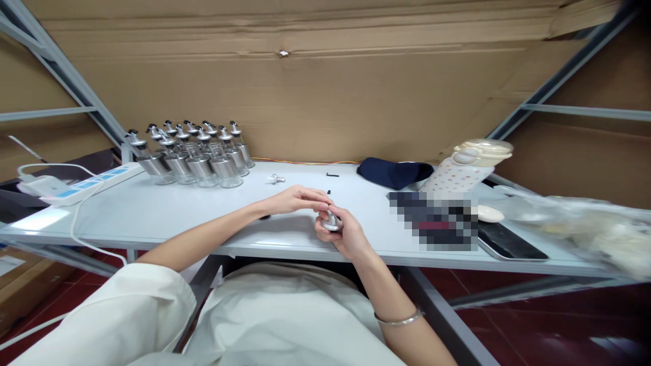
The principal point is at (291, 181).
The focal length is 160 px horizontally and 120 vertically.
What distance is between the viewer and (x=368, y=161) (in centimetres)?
47.2

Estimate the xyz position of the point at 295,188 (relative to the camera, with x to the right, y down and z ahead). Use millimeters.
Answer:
(7, 15, 264)

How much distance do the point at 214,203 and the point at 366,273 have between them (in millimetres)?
416

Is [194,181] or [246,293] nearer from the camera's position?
[246,293]

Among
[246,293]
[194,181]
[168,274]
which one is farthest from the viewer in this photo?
[194,181]

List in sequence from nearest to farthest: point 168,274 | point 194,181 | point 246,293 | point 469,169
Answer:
point 168,274
point 469,169
point 246,293
point 194,181

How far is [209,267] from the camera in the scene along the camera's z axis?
1.286ft

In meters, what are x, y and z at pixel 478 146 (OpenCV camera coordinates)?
(0.324, -0.082, 0.277)

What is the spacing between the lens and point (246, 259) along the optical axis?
19.96 inches

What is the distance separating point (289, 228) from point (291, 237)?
0.076ft

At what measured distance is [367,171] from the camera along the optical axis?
1.507 feet

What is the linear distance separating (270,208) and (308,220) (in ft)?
0.321

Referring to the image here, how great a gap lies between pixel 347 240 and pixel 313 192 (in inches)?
4.03

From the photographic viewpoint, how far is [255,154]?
1.875 feet

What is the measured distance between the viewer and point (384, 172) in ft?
1.421

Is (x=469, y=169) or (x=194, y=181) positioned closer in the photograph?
(x=469, y=169)

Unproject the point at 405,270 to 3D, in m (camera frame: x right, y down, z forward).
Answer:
(0.275, 0.281, 0.383)

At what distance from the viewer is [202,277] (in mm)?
361

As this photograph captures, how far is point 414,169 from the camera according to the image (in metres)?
0.388

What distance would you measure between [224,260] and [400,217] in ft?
1.583

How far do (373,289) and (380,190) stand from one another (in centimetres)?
27.7

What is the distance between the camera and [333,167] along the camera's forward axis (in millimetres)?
527
